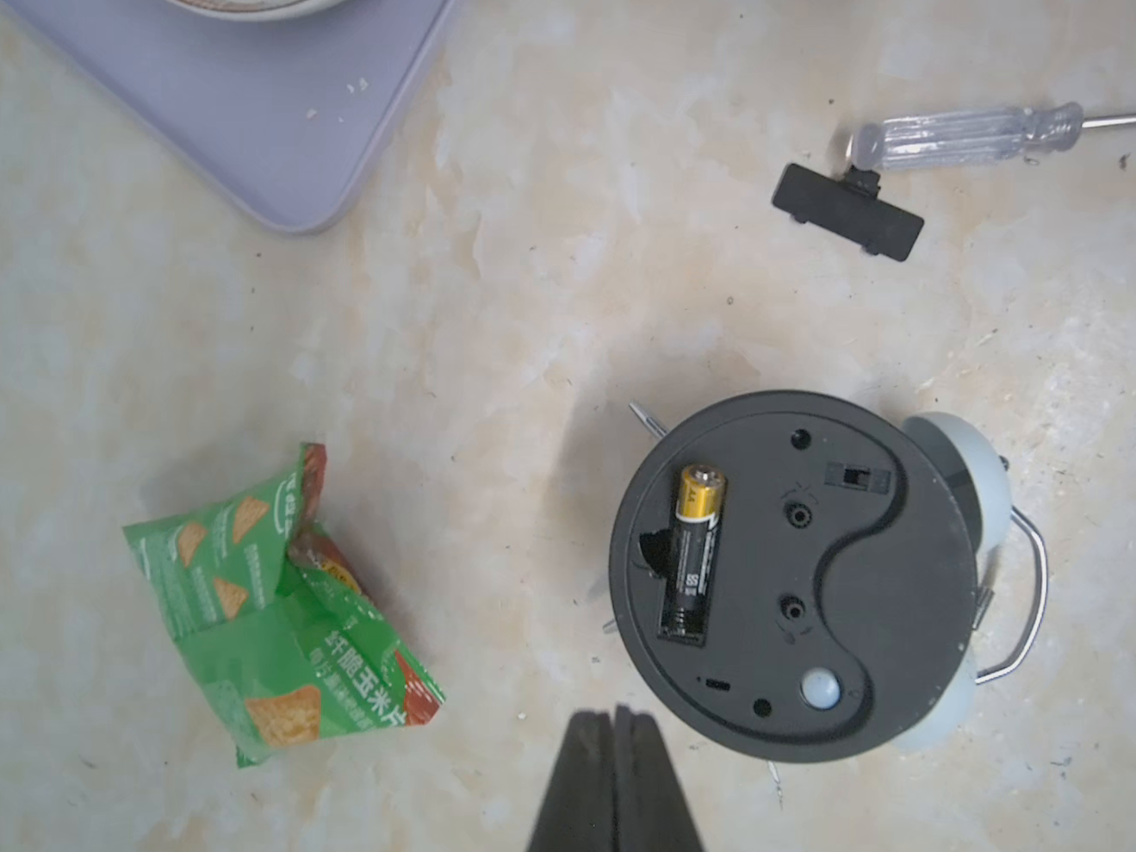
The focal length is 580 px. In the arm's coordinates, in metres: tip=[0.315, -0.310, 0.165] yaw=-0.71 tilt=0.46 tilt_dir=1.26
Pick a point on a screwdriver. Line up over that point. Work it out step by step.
Screwdriver: pixel (967, 137)
Where the gripper would land: (650, 544)
Error right in the picture ≈ 0.110 m
Error up in the picture ≈ 0.133 m
Picture right, in the arm's axes = (cos(yaw), sin(yaw)) = (cos(-0.71), sin(-0.71)) = (0.758, -0.652)
Picture up, in the arm's axes = (-sin(yaw), cos(yaw)) = (0.652, 0.758)
Move = error right × picture right + error up × picture up = 0.110 × (0.758, -0.652) + 0.133 × (0.652, 0.758) = (0.170, 0.029) m
Goal = tip + move = (0.315, -0.310) + (0.170, 0.029) = (0.485, -0.281) m
Distance to move = √(0.170² + 0.029²) = 0.172 m
Lined up before moving (within 0.02 m)? 0.172 ≥ 0.02, so no
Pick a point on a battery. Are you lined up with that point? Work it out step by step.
Battery: pixel (704, 485)
Where the gripper would land: (650, 544)
Error right in the picture ≈ 0.018 m
Error up in the picture ≈ 0.021 m
Picture right, in the arm's axes = (cos(yaw), sin(yaw)) = (cos(-0.71), sin(-0.71)) = (0.758, -0.652)
Picture up, in the arm's axes = (-sin(yaw), cos(yaw)) = (0.652, 0.758)
Move = error right × picture right + error up × picture up = 0.018 × (0.758, -0.652) + 0.021 × (0.652, 0.758) = (0.027, 0.004) m
Goal = tip + move = (0.315, -0.310) + (0.027, 0.004) = (0.342, -0.306) m
Distance to move = √(0.027² + 0.004²) = 0.027 m
Lined up (within 0.02 m)? 0.027 ≥ 0.02, so no
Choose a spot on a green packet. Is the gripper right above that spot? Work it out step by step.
Green packet: pixel (301, 664)
Where the gripper would land: (650, 544)
Error right in the picture ≈ -0.129 m
Error up in the picture ≈ -0.046 m
Picture right, in the arm's axes = (cos(yaw), sin(yaw)) = (cos(-0.71), sin(-0.71)) = (0.758, -0.652)
Picture up, in the arm's axes = (-sin(yaw), cos(yaw)) = (0.652, 0.758)
Move = error right × picture right + error up × picture up = -0.129 × (0.758, -0.652) + (-0.046) × (0.652, 0.758) = (-0.128, 0.049) m
Goal = tip + move = (0.315, -0.310) + (-0.128, 0.049) = (0.187, -0.261) m
Distance to move = √((-0.128)² + 0.049²) = 0.137 m
Lined up (within 0.02 m)? 0.137 ≥ 0.02, so no
